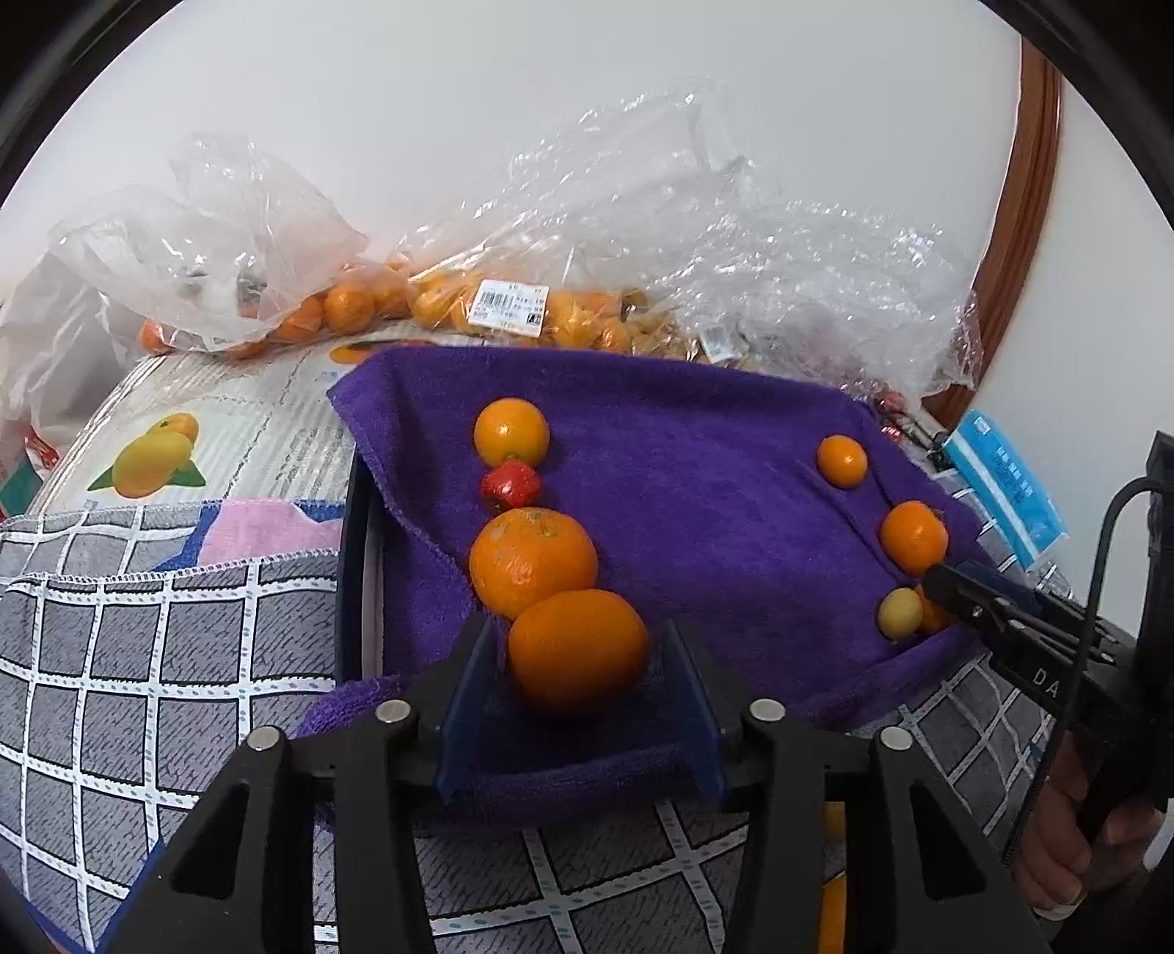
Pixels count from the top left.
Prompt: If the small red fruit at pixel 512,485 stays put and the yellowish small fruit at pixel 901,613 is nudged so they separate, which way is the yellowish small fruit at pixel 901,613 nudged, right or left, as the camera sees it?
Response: Right.

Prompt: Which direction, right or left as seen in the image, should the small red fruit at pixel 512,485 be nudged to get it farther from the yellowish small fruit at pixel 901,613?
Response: Left.

